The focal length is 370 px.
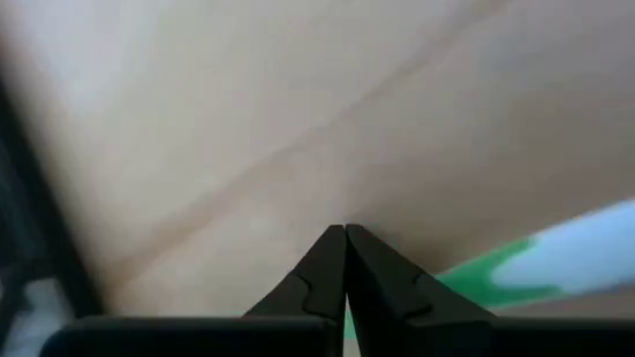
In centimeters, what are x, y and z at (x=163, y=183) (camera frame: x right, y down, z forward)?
(-6.7, 0.2, 15.9)

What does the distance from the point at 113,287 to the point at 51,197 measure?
6.0cm

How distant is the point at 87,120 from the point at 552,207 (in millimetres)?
194

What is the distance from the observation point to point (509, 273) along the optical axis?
0.099 meters

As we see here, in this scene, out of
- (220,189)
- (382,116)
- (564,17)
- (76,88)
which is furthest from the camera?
(76,88)

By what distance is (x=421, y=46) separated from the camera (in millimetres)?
102

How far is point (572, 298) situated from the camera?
94mm

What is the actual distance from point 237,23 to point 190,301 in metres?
0.117

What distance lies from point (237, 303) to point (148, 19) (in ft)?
0.398

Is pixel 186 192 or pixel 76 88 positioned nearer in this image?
pixel 186 192

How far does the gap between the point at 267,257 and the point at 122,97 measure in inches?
3.85

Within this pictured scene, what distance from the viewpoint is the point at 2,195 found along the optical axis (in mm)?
200

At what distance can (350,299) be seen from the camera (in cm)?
9.5

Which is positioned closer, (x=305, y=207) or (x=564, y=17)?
(x=564, y=17)

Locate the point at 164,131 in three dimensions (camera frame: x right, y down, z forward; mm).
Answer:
(-65, -20, 154)

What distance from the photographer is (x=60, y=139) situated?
0.192 meters

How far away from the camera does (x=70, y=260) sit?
18.7 cm

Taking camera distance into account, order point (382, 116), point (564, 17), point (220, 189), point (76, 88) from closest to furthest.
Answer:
point (564, 17) → point (382, 116) → point (220, 189) → point (76, 88)

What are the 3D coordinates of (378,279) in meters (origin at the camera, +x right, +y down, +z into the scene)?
(0.012, 0.019, 0.072)

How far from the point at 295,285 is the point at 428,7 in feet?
0.263

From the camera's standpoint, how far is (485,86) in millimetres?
97

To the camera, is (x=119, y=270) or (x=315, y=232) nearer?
(x=315, y=232)

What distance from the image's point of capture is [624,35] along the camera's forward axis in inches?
3.24
